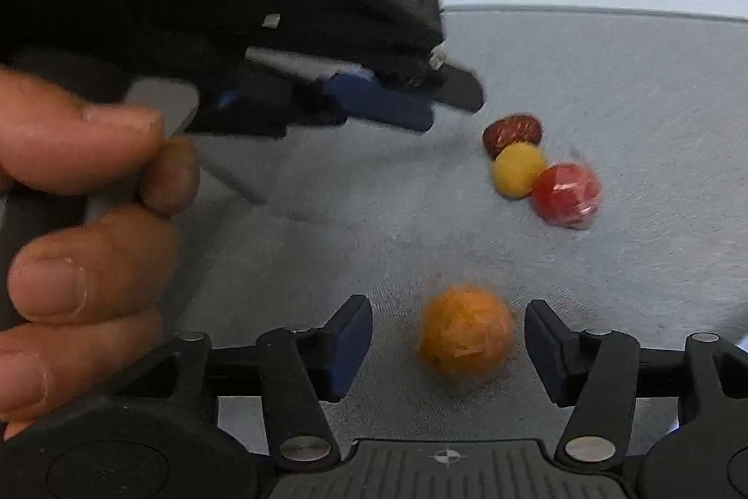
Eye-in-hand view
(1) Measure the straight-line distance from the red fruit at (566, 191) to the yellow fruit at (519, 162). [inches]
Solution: 1.3 in
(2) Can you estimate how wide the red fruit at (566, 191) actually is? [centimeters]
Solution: 3.2 cm
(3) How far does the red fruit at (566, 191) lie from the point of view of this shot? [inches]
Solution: 8.4 in
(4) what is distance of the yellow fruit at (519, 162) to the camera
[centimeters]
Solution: 23.8 cm
